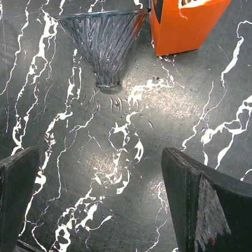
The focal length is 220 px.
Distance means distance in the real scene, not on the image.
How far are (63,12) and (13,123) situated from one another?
175 mm

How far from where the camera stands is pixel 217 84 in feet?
0.922

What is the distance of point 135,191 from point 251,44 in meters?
0.236

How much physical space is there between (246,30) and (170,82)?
11.0 centimetres

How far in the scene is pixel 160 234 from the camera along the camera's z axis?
292 mm

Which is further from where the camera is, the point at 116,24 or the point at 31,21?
the point at 31,21

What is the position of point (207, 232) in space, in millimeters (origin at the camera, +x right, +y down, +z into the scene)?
(31, 41, 85)

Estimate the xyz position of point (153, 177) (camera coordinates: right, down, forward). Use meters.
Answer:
(0.036, 0.068, 0.292)

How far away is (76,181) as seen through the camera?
0.992 feet

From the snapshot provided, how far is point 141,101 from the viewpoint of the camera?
291 mm

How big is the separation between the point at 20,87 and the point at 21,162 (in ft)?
0.759

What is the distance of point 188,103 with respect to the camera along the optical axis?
285 mm

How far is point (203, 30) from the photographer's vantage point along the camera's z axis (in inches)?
8.61

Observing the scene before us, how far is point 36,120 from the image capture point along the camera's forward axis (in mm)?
307

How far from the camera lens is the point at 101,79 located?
26.6 cm

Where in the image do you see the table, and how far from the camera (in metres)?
(117, 141), 0.296 metres

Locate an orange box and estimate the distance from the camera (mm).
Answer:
(183, 24), 196 mm

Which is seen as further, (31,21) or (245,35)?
(31,21)

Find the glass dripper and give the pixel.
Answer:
(103, 41)
